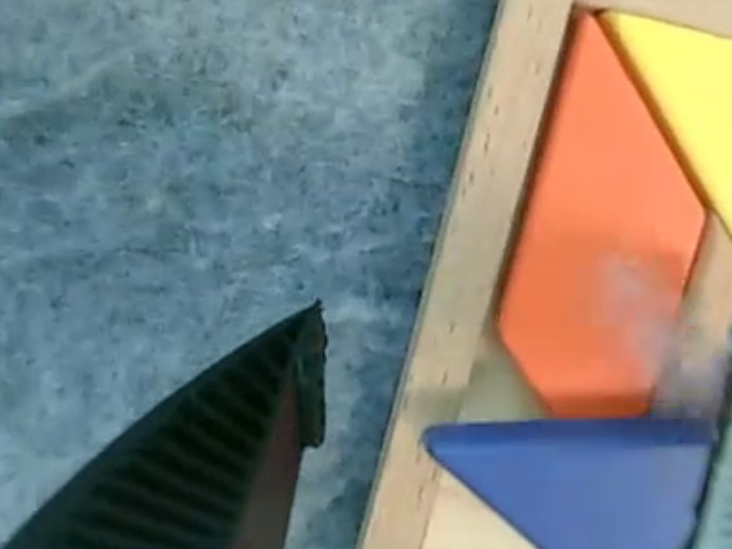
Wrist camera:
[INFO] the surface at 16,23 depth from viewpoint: 13.3 cm
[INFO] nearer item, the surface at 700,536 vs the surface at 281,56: the surface at 700,536
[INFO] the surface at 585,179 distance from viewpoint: 12.7 cm
